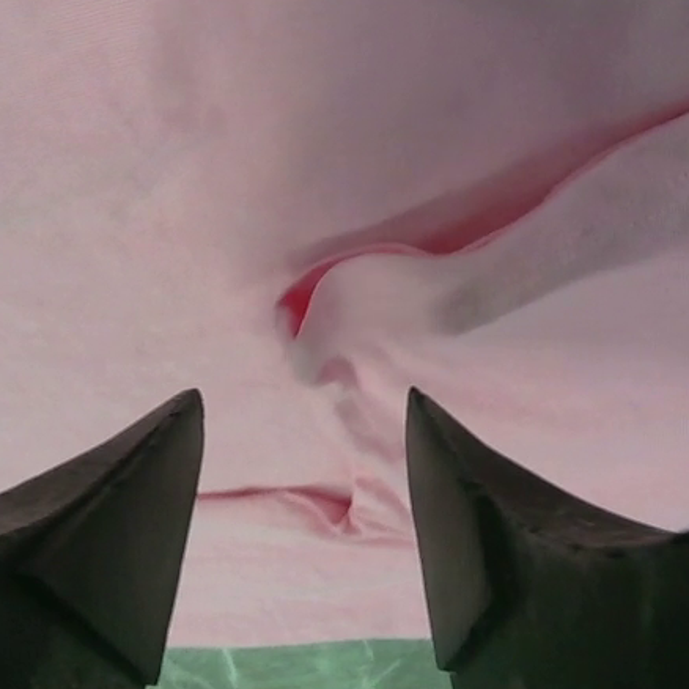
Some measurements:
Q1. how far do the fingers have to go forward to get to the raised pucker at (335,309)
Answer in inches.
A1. 1.2

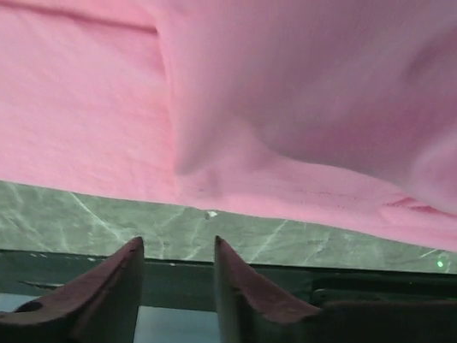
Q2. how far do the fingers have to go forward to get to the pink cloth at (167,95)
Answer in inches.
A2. 1.9

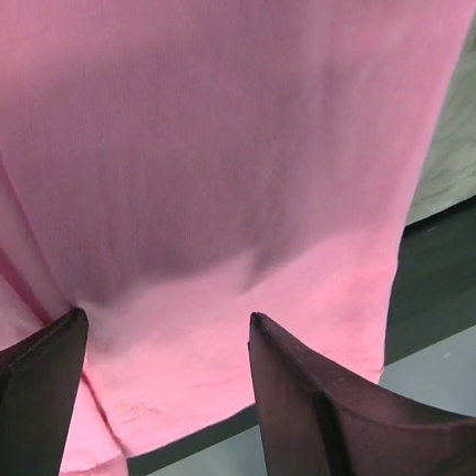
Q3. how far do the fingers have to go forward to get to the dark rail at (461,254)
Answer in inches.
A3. 2.1

